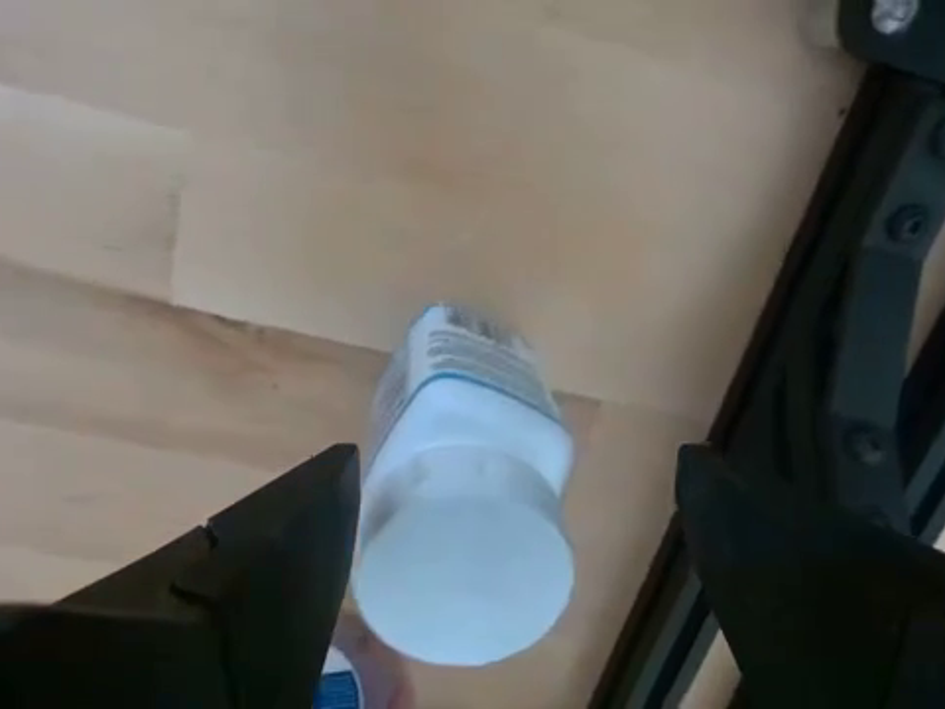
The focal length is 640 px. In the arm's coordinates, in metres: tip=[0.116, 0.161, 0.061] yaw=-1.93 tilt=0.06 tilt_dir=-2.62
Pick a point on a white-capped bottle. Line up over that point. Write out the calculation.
White-capped bottle: at (463, 578)
Going straight down, the gripper lands at: (516, 427)
Error right in the image ≈ -0.011 m
Error up in the image ≈ -0.021 m
Image right, in the arm's axes = (cos(yaw), sin(yaw)) = (cos(-1.93), sin(-1.93)) = (-0.352, -0.936)
Image up, in the arm's axes = (-sin(yaw), cos(yaw)) = (0.936, -0.352)
Move = error right × image right + error up × image up = -0.011 × (-0.352, -0.936) + (-0.021) × (0.936, -0.352) = (-0.016, 0.018) m
Goal = tip + move = (0.116, 0.161) + (-0.016, 0.018) = (0.100, 0.179) m
Length of the move = √((-0.016)² + 0.018²) = 0.024 m
Lined up already (within 0.02 m)? 0.024 ≥ 0.02, so no
